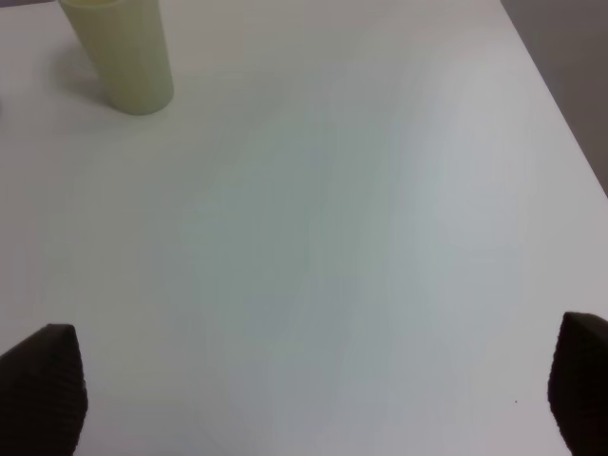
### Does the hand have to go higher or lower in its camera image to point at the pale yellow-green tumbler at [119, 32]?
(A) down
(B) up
B

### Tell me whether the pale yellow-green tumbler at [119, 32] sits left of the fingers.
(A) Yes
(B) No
A

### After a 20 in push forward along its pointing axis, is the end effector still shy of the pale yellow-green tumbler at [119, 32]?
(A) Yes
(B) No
B

